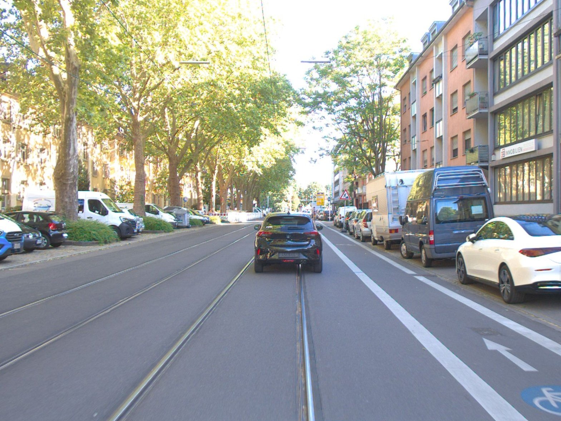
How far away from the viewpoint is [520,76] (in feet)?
90.5

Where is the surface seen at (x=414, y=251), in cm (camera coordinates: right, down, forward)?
(446, 131, 1910)

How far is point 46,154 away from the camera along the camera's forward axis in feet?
175

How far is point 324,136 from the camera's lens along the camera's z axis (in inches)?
2565

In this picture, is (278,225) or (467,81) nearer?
(278,225)

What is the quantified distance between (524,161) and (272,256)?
18.6 m

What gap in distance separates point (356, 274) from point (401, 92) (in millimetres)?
46458

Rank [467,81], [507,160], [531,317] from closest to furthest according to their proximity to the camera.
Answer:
[531,317]
[507,160]
[467,81]

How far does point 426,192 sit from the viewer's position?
16455 millimetres

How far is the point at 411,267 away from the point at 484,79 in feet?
69.6

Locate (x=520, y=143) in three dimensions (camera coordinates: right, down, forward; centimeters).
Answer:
(1130, -301, 2673)

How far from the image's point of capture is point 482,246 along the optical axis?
37.2 feet

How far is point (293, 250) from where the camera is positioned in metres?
13.4

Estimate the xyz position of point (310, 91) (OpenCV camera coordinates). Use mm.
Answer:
(2894, -11024, 55732)

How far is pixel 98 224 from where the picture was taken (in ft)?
89.7

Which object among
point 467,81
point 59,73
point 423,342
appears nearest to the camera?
point 423,342

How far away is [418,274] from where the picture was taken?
14.2m

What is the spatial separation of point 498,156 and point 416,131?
1887cm

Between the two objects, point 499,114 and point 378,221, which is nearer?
point 378,221

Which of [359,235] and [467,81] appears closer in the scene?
[359,235]

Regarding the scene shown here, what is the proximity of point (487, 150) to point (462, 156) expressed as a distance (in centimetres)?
542

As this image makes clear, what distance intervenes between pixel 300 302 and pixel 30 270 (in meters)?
10.2

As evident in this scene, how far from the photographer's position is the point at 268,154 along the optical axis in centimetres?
7595
